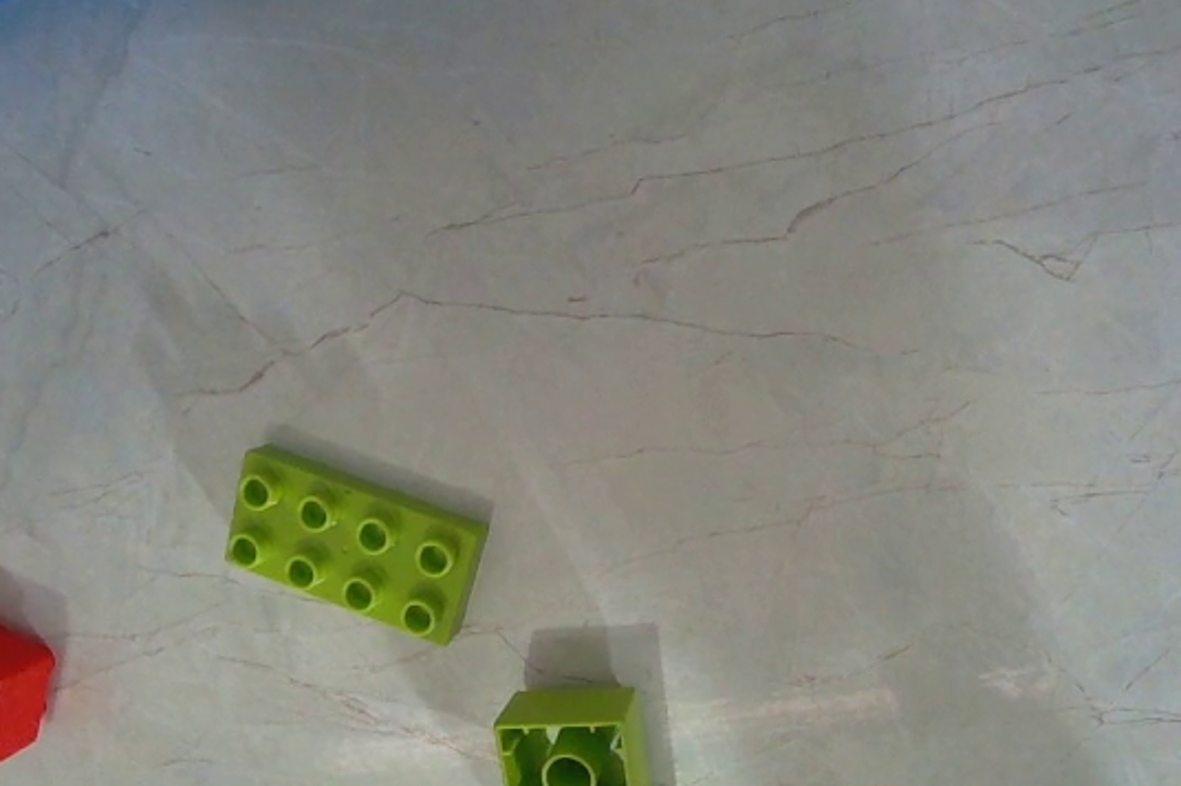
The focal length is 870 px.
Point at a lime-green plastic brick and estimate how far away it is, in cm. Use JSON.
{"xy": [318, 531], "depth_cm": 21.0}
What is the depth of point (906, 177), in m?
0.179
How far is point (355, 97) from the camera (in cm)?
19.9
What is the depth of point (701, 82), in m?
0.183
